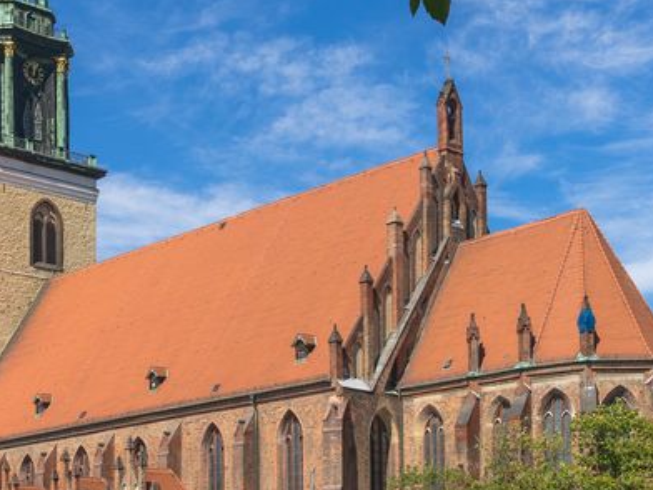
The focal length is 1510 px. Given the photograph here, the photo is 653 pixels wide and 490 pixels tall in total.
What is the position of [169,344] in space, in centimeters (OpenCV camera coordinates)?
(-622, 392, 5928)

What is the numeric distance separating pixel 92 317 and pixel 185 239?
18.2ft

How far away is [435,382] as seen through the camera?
1962 inches

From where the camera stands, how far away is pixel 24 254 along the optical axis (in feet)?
238

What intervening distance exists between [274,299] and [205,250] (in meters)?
8.28

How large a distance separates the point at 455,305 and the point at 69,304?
2437cm

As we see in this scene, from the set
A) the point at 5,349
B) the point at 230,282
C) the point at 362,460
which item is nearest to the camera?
the point at 362,460

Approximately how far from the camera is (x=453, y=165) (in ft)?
180

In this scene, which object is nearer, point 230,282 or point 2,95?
point 230,282

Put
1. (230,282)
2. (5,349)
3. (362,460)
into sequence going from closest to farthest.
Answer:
(362,460) < (230,282) < (5,349)

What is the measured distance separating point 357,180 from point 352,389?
11.4 meters

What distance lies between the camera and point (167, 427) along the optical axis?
182 ft

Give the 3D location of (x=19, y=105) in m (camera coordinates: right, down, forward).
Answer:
(-15.06, -6.84, 73.21)

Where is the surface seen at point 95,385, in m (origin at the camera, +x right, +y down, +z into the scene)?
(-9.43, 5.76, 61.08)

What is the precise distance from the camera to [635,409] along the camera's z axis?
45.6 metres

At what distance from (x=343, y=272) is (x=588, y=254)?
29.3 feet

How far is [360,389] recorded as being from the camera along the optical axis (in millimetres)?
49788

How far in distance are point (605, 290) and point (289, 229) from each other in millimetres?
15306

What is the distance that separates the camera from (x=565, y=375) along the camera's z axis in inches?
1841

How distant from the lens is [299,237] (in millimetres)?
58641

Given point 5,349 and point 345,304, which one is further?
point 5,349

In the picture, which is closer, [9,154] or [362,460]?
[362,460]

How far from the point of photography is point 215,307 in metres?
59.1
